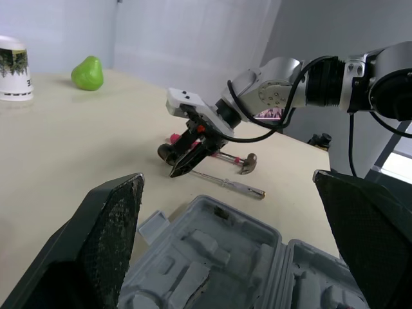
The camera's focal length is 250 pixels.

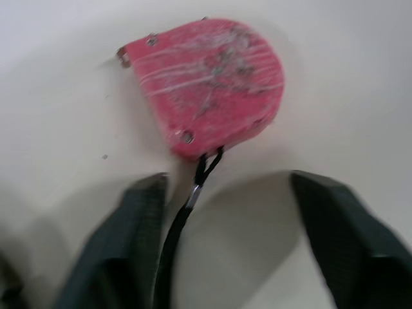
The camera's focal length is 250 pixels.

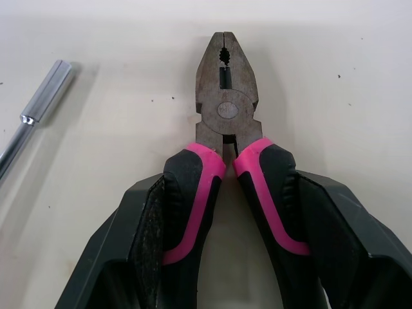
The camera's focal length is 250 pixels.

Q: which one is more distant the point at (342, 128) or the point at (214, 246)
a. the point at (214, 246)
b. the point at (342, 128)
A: b
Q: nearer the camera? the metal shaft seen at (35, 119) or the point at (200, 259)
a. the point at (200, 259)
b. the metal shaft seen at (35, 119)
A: a
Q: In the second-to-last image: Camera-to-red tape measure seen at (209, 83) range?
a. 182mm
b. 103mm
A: b
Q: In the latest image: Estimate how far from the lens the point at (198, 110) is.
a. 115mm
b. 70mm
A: a
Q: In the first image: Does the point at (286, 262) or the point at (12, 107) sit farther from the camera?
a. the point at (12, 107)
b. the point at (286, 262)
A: a
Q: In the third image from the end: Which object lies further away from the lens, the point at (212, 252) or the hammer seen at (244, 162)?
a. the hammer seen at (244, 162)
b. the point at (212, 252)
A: a
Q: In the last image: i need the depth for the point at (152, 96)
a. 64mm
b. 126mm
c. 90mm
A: b
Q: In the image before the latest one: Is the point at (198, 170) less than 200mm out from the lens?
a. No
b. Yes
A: b
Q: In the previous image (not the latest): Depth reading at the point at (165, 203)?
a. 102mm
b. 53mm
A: a
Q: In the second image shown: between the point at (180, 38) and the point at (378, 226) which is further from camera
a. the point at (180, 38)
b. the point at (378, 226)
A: a
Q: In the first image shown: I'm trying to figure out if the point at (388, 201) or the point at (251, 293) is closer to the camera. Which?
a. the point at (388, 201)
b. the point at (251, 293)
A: a
